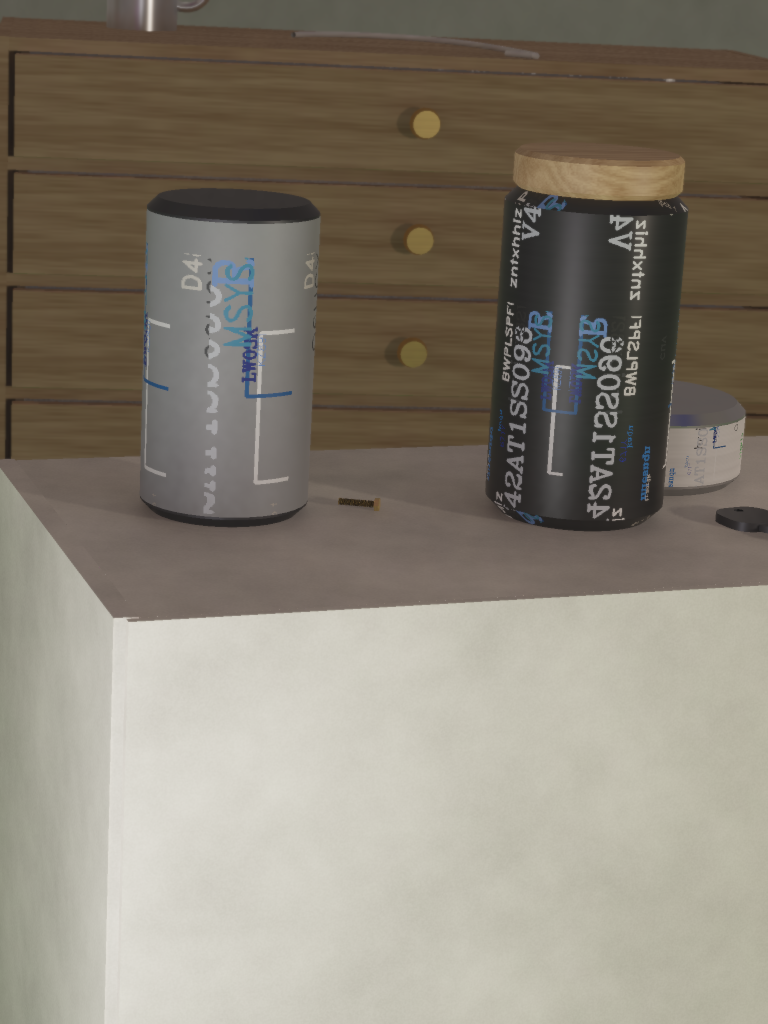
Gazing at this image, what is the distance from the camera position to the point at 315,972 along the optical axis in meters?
0.80

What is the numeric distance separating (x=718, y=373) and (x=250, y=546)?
1.33 m

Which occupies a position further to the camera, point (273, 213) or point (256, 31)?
point (256, 31)

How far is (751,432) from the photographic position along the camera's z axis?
212.8 centimetres

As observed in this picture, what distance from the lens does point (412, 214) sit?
6.650ft

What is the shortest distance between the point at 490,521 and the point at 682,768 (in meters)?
0.13

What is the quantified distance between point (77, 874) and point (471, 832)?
14.3cm

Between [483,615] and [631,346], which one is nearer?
[483,615]

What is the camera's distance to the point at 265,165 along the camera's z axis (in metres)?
2.00

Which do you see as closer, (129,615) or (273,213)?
(129,615)

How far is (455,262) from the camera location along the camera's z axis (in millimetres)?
2044

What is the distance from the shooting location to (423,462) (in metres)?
0.98

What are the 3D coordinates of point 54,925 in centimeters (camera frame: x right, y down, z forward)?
(-12.6, 15.8, 86.0)

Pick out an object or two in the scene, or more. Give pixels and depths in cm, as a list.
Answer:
- bolt (361, 503): 89.7 cm
- can (228, 355): 84.0 cm

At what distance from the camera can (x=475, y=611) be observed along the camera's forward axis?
0.79 metres

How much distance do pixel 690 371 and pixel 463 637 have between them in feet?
4.44

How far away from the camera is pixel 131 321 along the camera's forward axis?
2017 millimetres

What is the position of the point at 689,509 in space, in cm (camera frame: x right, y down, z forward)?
(12.5, -0.1, 92.5)
